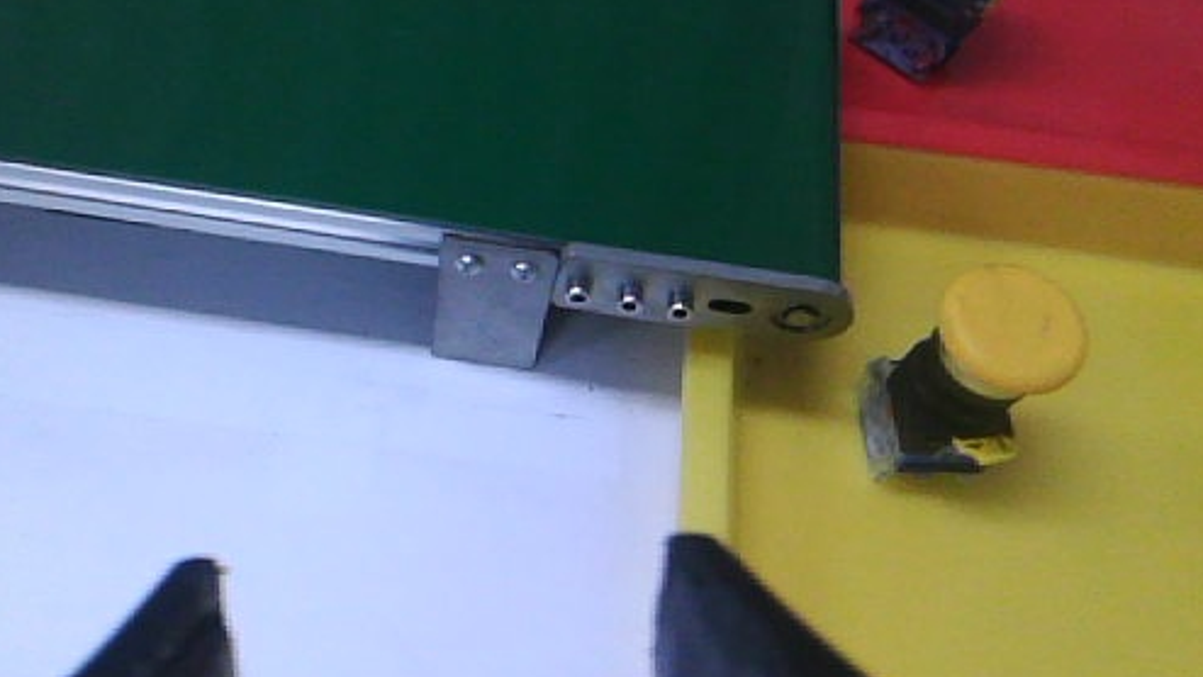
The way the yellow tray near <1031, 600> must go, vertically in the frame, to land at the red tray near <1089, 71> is up.
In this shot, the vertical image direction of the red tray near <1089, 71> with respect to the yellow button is up.
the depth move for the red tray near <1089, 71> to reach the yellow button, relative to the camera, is closer
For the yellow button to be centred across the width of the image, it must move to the left.
